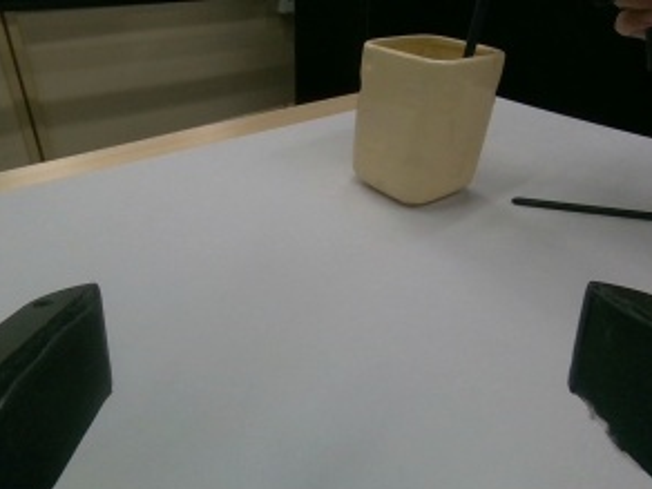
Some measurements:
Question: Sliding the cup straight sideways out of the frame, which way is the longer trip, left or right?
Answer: left

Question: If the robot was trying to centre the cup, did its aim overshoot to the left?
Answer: yes

